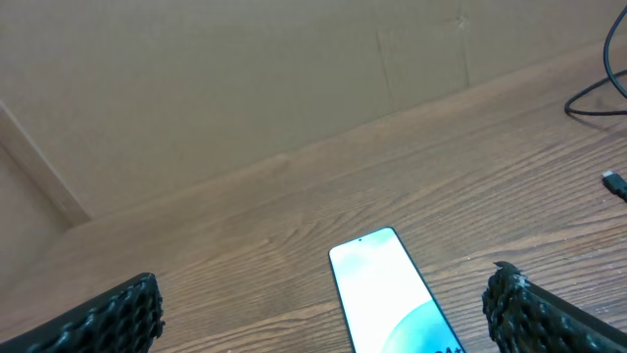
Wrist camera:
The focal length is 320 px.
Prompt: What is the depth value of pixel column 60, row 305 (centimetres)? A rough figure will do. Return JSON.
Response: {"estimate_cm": 44}

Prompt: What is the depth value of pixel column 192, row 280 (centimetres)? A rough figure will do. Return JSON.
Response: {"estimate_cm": 39}

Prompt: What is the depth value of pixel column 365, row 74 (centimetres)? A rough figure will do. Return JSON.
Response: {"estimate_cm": 58}

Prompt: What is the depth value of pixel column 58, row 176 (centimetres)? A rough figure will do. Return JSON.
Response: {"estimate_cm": 63}

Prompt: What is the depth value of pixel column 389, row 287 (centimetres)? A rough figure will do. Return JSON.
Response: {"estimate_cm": 28}

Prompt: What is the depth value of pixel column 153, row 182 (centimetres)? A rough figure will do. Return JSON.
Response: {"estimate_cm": 65}

